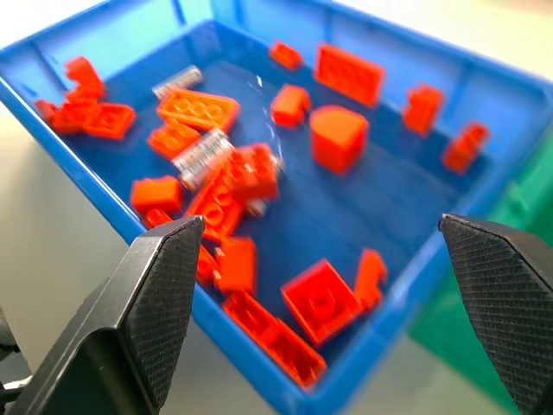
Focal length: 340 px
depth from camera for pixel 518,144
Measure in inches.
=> 6.8
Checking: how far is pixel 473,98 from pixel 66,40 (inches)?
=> 12.4
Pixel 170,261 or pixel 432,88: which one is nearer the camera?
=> pixel 170,261
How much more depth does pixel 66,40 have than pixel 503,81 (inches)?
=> 3.6
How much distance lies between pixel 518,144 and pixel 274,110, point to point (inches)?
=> 6.2
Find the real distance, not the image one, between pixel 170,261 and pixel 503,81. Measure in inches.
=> 8.2
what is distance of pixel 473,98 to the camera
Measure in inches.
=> 8.2
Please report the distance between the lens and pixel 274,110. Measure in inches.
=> 10.2
